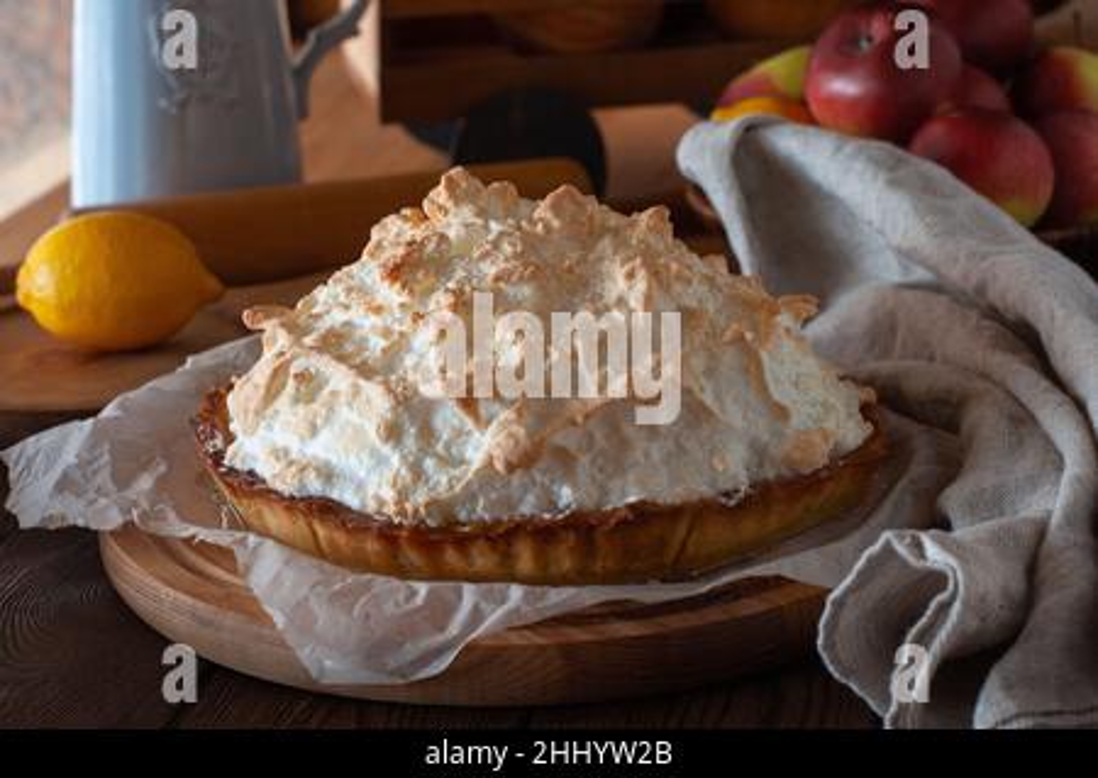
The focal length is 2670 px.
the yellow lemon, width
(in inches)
about 2.4 inches
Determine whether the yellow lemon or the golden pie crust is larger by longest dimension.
the golden pie crust
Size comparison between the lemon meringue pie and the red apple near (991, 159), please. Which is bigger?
the lemon meringue pie
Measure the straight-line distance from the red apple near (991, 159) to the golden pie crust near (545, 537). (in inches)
about 16.2 inches
